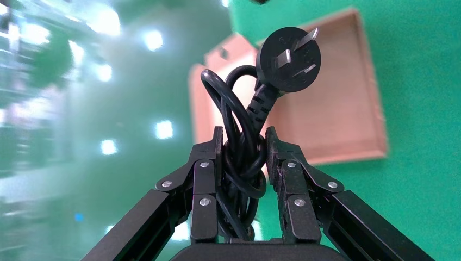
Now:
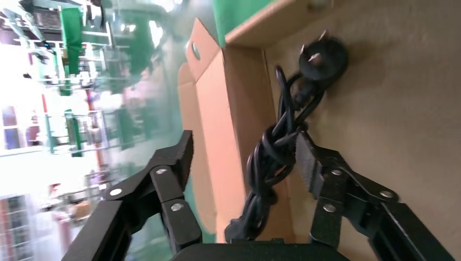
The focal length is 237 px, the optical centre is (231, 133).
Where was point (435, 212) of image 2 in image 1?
[365, 112]
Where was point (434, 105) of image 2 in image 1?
[361, 68]
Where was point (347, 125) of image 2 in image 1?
[325, 82]
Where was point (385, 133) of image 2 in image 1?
[343, 83]
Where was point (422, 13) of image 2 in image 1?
[353, 33]
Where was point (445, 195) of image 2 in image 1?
[368, 104]
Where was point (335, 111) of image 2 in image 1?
[318, 76]
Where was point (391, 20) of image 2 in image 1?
[342, 35]
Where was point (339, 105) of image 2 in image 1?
[320, 73]
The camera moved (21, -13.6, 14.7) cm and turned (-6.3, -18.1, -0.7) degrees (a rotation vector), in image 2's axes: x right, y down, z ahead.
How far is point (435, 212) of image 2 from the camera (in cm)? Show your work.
Same point in image 1: (365, 112)
Lens distortion: small
Corrected for the turn = (365, 112) rotated by (6.3, 18.1, 0.7) degrees = (495, 78)
Shift in y = 78 - 212 = -134 px
Pixels from centre = 78 - 133 = -55 px
Depth = (focal length * move down - pixels from centre * move ahead) / shift = (237 * (-13.6) - (-55) * 14.7) / (-134) = (-3223.2 - (-808.5)) / (-134) = -2414.7 / (-134) = 18.0 cm
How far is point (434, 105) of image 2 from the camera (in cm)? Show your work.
Same point in image 1: (361, 68)
Lens distortion: small
Corrected for the turn = (361, 68) rotated by (6.3, 18.1, 0.7) degrees = (495, 18)
Shift in y = 18 - 105 = -87 px
Pixels from centre = 18 - 133 = -115 px
Depth = (focal length * move down - pixels from centre * move ahead) / shift = (237 * (-13.6) - (-115) * 14.7) / (-87) = (-3223.2 - (-1690.5)) / (-87) = -1532.7 / (-87) = 17.6 cm
